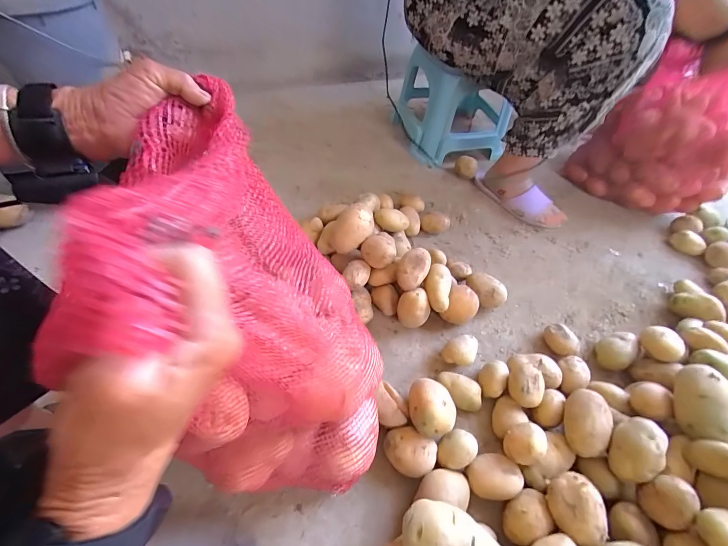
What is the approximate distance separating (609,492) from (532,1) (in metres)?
0.81

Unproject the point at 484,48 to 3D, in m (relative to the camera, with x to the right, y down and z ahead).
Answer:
(0.252, -0.469, 0.711)

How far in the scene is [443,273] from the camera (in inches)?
24.37

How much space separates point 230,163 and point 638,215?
109.8 cm

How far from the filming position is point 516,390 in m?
0.54

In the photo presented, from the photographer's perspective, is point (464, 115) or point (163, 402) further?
point (464, 115)

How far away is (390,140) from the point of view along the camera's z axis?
1031mm

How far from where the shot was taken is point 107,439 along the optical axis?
131 mm

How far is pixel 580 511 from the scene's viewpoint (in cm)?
42.5

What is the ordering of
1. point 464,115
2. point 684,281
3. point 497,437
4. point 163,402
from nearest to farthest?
point 163,402 → point 497,437 → point 684,281 → point 464,115

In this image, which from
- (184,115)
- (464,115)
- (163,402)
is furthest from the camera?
(464,115)

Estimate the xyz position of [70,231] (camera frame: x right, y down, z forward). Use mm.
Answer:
(-114, -16, 132)

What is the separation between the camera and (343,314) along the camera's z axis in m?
0.38

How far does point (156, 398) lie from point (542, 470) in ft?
1.76

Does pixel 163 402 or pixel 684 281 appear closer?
pixel 163 402

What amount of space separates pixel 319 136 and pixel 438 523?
1.01 m

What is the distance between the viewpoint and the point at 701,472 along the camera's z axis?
1.483 ft

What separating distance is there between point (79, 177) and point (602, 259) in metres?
0.98

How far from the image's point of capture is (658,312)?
2.424ft

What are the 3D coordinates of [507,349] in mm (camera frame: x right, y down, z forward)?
(276, 146, 650)

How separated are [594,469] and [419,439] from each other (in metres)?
0.26

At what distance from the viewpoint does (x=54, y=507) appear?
138mm

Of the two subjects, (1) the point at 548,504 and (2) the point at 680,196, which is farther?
(2) the point at 680,196
